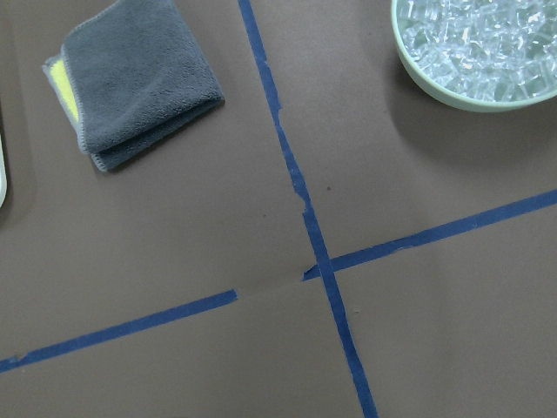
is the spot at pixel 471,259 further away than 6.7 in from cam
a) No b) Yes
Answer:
b
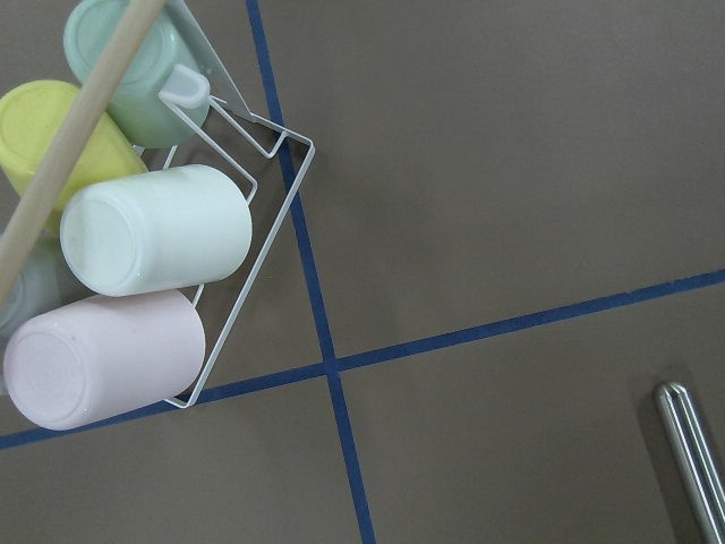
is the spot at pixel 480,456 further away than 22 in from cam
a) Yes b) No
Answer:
b
